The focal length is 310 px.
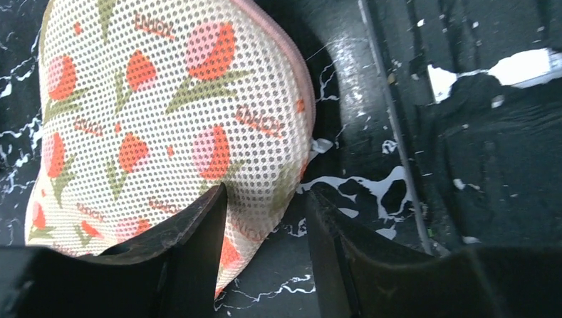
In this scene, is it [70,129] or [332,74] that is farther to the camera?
[70,129]

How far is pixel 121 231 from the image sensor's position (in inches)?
7.16

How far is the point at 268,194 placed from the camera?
14.2 cm

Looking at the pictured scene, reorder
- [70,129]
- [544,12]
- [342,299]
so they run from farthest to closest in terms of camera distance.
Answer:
[70,129] > [544,12] > [342,299]

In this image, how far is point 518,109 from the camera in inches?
4.84

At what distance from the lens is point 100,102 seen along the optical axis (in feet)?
0.533

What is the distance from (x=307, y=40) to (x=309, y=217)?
0.281 feet

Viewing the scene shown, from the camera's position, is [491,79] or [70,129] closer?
[491,79]

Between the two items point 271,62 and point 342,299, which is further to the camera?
point 271,62

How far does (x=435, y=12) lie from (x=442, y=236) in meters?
0.099

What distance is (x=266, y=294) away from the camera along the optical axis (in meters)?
0.197

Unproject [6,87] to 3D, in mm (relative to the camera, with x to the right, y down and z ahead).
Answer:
(-273, -71, 291)

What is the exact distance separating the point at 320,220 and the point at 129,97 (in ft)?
0.382

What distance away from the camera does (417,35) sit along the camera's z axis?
0.132 metres

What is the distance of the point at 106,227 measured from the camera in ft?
0.611

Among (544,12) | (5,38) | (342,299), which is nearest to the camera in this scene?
(342,299)

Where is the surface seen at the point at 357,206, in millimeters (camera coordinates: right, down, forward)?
(39, 24, 159)

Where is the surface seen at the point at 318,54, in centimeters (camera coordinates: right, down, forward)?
(1.8, -5.1, 15.1)

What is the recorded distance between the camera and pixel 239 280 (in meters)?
0.205

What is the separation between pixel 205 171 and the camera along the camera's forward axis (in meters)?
0.149

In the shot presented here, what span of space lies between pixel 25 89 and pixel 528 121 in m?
0.372

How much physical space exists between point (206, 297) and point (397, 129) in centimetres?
10.7

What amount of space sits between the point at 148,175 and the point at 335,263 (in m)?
0.118
